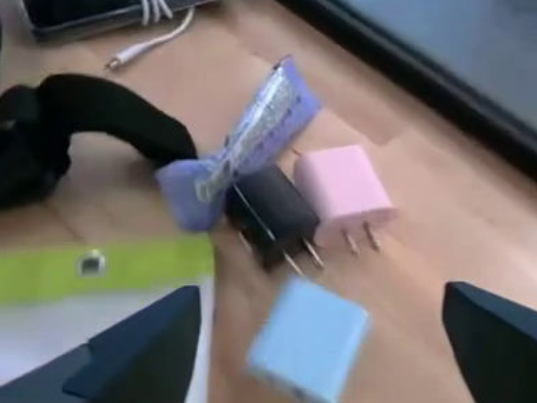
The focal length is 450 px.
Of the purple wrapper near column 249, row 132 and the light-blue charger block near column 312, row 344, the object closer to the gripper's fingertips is the light-blue charger block.
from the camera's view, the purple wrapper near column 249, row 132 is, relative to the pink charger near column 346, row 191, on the left.
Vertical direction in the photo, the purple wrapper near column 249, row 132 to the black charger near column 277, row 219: down.
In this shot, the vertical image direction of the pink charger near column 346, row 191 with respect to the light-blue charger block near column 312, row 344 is up.
